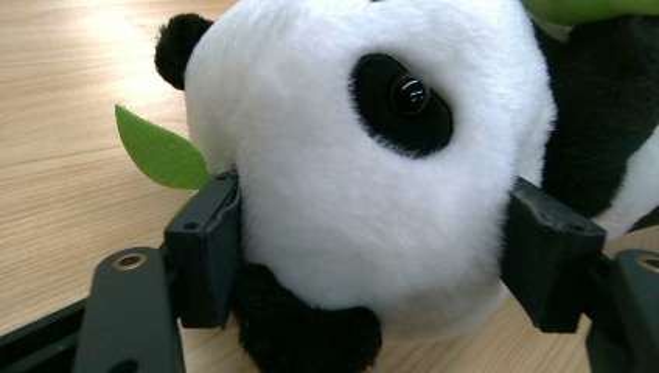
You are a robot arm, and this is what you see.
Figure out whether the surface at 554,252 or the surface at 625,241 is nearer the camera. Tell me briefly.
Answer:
That would be the surface at 554,252.
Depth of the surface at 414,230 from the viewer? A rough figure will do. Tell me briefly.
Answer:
3 inches or so.
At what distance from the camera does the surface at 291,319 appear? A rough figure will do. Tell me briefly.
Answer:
Approximately 3 inches.
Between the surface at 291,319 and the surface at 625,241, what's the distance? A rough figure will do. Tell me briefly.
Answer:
Around 9 inches.
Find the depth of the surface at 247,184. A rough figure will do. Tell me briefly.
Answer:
Around 3 inches.
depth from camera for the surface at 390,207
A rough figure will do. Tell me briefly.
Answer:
Looks like 3 inches.
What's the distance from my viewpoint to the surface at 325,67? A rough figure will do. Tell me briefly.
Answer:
Around 3 inches.
